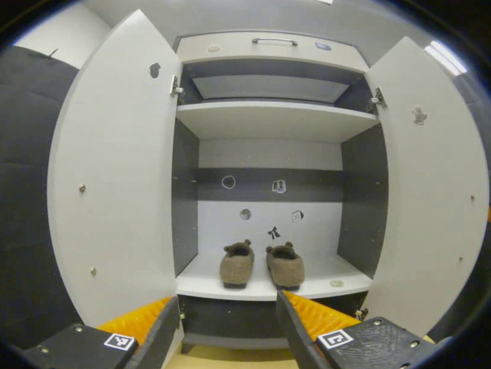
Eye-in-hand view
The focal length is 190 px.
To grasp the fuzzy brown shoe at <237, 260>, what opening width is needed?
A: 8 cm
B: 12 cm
A

